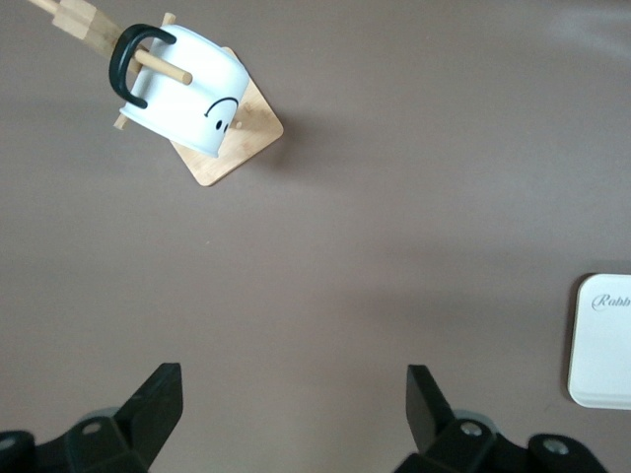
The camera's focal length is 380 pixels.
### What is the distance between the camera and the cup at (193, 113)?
32.4 centimeters.

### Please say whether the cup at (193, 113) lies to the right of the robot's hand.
No.

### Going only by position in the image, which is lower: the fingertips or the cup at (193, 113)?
The fingertips.

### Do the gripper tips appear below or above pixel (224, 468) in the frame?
Above.

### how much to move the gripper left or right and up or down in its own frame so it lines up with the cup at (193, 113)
9.6 centimeters to the left / 15.6 centimeters up.

